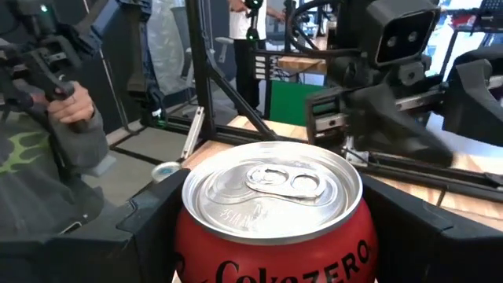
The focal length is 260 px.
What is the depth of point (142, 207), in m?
0.071
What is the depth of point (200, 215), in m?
0.072
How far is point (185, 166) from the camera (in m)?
0.679
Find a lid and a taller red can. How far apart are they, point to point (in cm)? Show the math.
Lid: at (271, 192), depth ≈ 7.7 cm
Taller red can: at (275, 227), depth ≈ 6.7 cm
Difference across the image ≈ 0.7 cm
Depth difference = 7.7 - 6.7 = 1.0 cm
Distance = √(difference across the image² + depth difference²) = √(0.7² + 1.0²) = 1.2 cm
